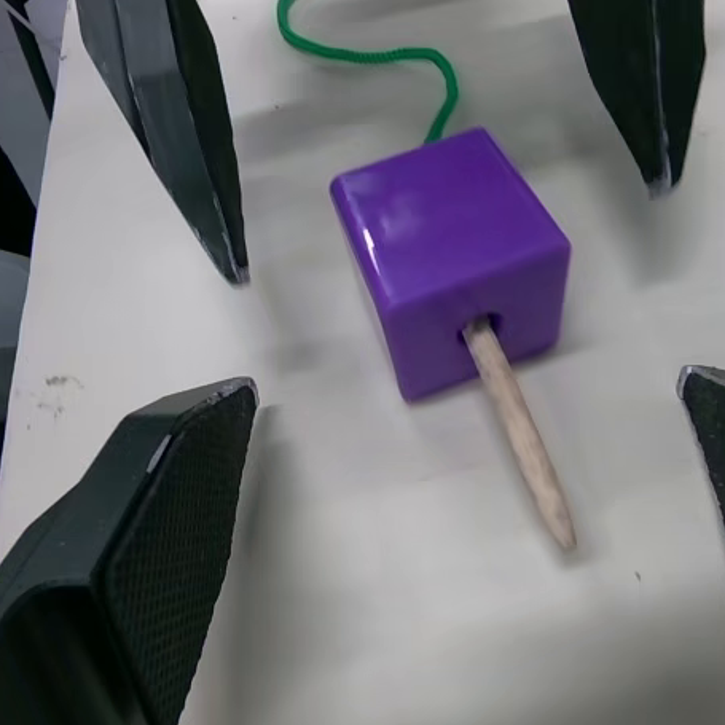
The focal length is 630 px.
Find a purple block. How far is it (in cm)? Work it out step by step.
Location: (454, 242)
Edge pixels: (368, 290), (554, 224)
Apparent span = √((554 − 368)² + (290 − 224)²) = 197 px
Real span ≈ 3.1 cm
Distance = focal length × real span ÷ apparent span = 630 × 3.1 ÷ 197 = 9.9 cm
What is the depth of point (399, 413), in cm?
11.3
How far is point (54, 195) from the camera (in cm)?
15.3
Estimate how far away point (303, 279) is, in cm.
13.1
